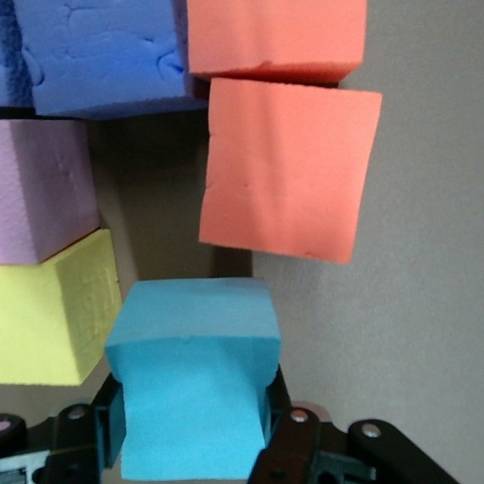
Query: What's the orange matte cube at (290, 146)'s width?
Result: about 56 mm
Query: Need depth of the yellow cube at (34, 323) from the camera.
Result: about 178 mm
